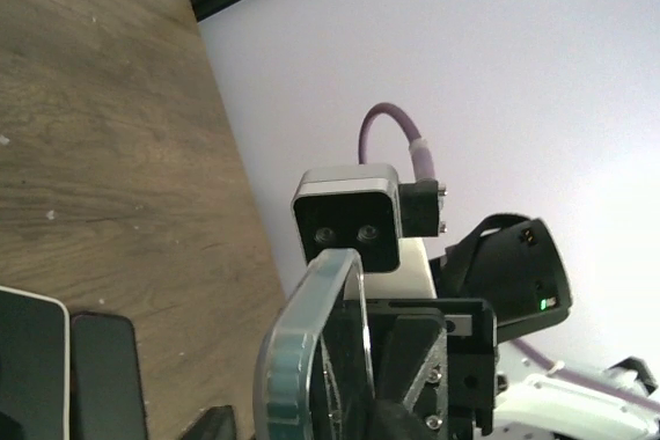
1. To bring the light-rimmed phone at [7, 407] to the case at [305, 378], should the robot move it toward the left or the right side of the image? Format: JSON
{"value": "right"}
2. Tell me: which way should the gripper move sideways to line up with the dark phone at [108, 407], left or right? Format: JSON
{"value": "left"}
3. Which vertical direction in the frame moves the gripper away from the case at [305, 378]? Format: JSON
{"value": "down"}
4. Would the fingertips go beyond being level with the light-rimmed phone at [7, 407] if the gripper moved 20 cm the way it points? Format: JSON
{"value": true}
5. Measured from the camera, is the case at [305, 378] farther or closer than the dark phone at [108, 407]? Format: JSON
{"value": "closer"}
